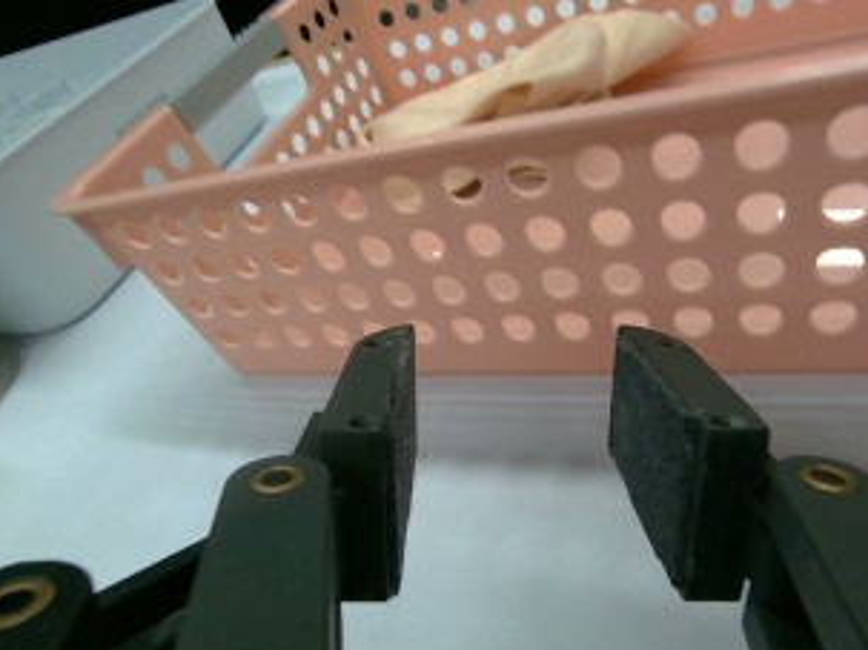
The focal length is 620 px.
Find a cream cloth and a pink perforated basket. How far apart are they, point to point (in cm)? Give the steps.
Cream cloth: pixel (600, 47), depth ≈ 25.3 cm
Pink perforated basket: pixel (803, 207), depth ≈ 12.0 cm
Offset across the image ≈ 9.6 cm
Depth offset = 25.3 - 12.0 = 13.3 cm
Straight-line distance = sqrt(offset across the image^2 + depth offset^2) = sqrt(9.6^2 + 13.3^2) = 16.4 cm
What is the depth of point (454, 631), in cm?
14.2
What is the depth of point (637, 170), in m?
0.123
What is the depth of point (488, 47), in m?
0.309
